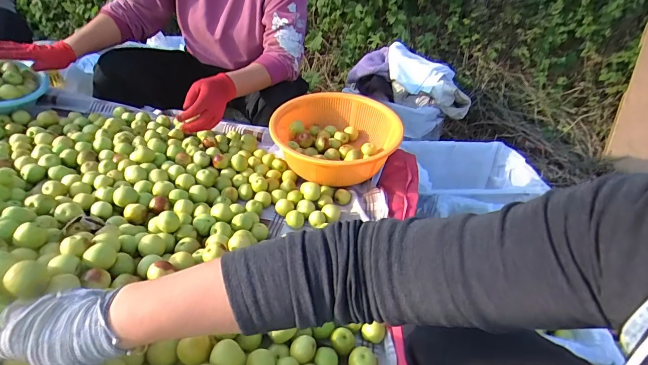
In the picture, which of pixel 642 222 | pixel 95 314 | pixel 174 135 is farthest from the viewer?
pixel 174 135

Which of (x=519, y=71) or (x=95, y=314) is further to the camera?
(x=519, y=71)

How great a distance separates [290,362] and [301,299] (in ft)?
0.605

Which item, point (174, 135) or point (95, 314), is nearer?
point (95, 314)

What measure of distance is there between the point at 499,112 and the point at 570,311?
6.565ft

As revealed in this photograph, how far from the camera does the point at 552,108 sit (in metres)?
1.965

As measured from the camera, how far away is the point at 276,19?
0.894 m

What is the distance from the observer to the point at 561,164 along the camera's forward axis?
1.725m

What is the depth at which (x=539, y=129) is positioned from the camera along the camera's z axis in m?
1.901

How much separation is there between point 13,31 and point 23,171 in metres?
0.856

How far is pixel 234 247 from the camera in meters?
0.518

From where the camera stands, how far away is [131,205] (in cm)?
57.8

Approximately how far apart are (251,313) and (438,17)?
205.2 cm

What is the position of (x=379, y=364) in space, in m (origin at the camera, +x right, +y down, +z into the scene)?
(0.071, 0.232, 0.471)

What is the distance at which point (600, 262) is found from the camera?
206 mm

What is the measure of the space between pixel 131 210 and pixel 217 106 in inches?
11.89

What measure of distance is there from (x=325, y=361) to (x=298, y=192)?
31.9 centimetres

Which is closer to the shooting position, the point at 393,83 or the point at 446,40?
the point at 393,83

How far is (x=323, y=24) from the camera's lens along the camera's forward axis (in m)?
1.972

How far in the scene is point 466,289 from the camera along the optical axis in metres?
0.246

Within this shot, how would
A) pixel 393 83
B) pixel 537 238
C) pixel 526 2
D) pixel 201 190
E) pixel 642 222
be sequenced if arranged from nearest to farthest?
pixel 642 222, pixel 537 238, pixel 201 190, pixel 393 83, pixel 526 2

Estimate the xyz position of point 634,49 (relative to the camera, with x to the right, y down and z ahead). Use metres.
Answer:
(1.633, -0.699, 1.960)

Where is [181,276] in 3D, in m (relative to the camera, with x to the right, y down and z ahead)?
(-0.119, 0.079, 0.306)
